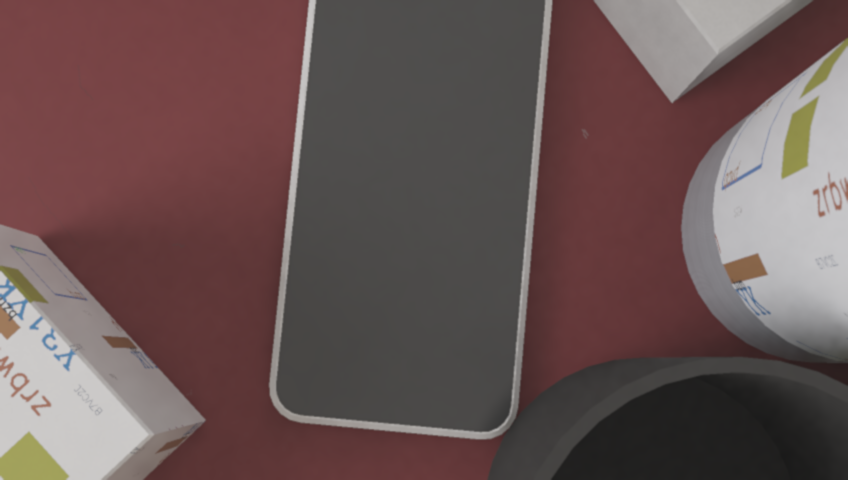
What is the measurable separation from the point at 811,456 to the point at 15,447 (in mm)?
197

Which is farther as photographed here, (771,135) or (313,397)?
(313,397)

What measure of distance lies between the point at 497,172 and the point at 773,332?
0.088 m

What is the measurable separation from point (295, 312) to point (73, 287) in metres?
0.062

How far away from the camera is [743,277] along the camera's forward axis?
29.7 cm

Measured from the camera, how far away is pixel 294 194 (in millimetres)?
345

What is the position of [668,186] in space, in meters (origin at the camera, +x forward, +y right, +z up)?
(0.353, 0.071, 0.016)

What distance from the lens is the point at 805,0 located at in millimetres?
334

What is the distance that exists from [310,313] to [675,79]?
0.122 metres

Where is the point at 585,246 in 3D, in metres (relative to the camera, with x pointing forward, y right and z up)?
(0.351, 0.047, -0.002)

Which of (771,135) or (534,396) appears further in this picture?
(534,396)

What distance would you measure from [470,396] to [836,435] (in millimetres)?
103

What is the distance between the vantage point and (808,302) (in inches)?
10.32

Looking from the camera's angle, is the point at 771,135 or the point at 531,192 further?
the point at 531,192

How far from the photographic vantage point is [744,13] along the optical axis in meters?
0.298

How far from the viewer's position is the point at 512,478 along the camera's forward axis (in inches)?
10.78

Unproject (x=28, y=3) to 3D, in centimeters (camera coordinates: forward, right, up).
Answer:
(35.9, -11.8, 7.0)

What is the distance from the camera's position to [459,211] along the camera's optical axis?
344 millimetres

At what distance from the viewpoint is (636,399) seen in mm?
343

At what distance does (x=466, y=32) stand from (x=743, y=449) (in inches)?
5.62

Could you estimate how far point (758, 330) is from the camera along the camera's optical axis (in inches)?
12.62
